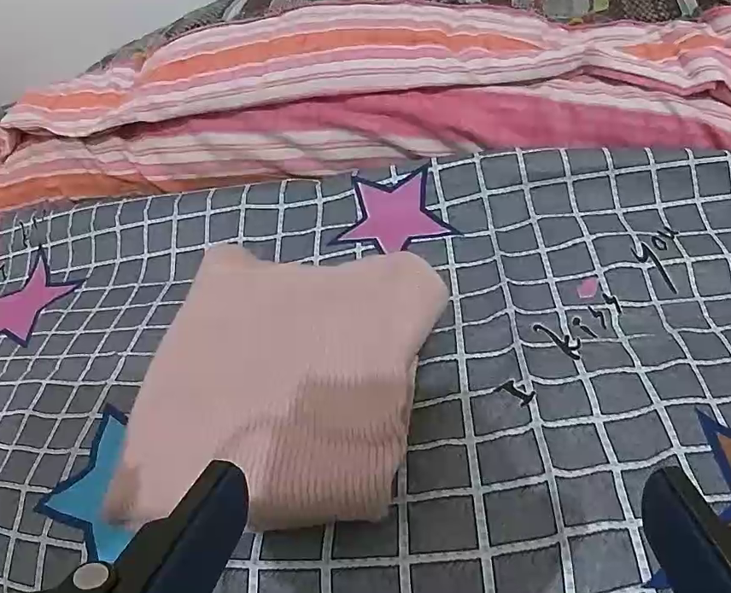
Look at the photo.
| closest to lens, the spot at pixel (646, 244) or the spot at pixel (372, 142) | spot at pixel (646, 244) |
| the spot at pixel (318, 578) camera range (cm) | 25.3 |
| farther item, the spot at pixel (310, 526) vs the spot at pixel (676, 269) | spot at pixel (676, 269) |
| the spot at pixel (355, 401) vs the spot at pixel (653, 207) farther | spot at pixel (653, 207) |
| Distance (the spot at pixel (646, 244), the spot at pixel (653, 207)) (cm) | 6.0 |
